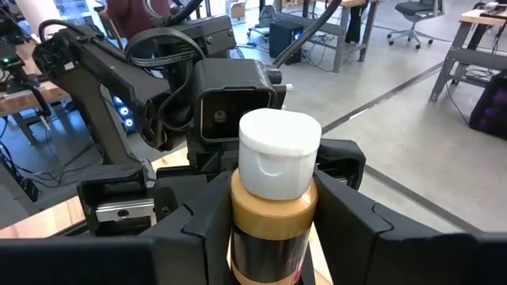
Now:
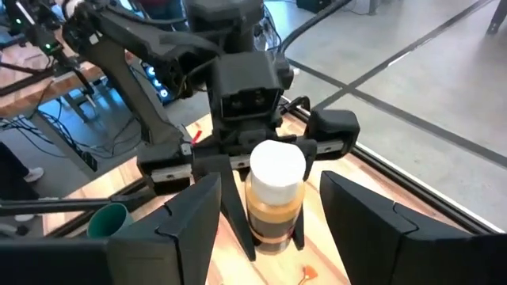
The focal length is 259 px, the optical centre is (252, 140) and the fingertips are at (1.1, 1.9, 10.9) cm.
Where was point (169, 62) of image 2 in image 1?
[145, 105]
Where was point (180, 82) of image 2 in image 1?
[157, 129]
